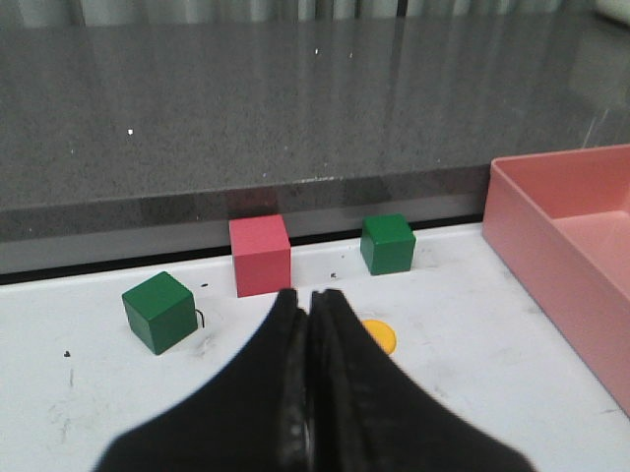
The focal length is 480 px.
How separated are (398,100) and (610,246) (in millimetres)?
349

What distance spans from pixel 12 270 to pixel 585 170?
68.8 centimetres

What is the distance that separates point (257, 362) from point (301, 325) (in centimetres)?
2.4

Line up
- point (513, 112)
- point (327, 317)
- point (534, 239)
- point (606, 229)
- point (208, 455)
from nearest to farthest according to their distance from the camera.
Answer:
1. point (208, 455)
2. point (327, 317)
3. point (534, 239)
4. point (606, 229)
5. point (513, 112)

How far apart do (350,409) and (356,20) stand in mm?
1128

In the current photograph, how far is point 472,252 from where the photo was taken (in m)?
0.59

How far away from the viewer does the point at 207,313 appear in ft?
1.67

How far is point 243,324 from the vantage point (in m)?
0.50

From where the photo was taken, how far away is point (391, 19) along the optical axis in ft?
3.64

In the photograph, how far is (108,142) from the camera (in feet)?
1.99

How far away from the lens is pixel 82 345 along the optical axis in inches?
18.60

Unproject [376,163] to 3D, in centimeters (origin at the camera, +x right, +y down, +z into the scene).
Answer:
(7.3, -6.1, 58.2)

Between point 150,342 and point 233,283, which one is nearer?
point 150,342

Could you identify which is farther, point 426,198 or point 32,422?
point 426,198

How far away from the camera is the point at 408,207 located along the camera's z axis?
0.60 metres

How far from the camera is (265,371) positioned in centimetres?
7.8

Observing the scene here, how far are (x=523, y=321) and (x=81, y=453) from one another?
42.7cm

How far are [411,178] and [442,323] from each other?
172 mm

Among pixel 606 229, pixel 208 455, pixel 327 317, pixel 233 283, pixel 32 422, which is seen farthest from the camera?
pixel 606 229

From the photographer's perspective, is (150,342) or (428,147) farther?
(428,147)

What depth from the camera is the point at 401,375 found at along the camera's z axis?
79mm

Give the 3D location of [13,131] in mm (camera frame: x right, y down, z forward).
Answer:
(-385, -106, 619)

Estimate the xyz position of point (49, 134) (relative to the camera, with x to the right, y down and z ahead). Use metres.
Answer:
(-0.336, -0.101, 0.615)
